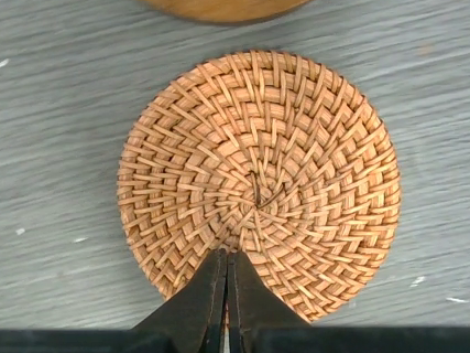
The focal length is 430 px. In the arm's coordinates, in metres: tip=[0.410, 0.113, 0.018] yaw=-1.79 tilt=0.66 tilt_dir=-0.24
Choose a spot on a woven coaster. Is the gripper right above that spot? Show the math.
Woven coaster: at (262, 157)
Where the gripper would land: (226, 253)
Offset right in the picture ~ 0.011 m
Offset up in the picture ~ 0.036 m
Picture right, in the arm's axes = (cos(yaw), sin(yaw)) = (cos(-1.79), sin(-1.79)) = (-0.217, -0.976)
Picture up, in the arm's axes = (-sin(yaw), cos(yaw)) = (0.976, -0.217)
Move = offset right * picture right + offset up * picture up = 0.011 * (-0.217, -0.976) + 0.036 * (0.976, -0.217) = (0.033, -0.019) m
Target = tip + move = (0.410, 0.113) + (0.033, -0.019) = (0.443, 0.094) m
Distance to move = sqrt(0.033**2 + (-0.019)**2) = 0.038 m
Lined up (within 0.02 m)? 0.038 >= 0.02, so no
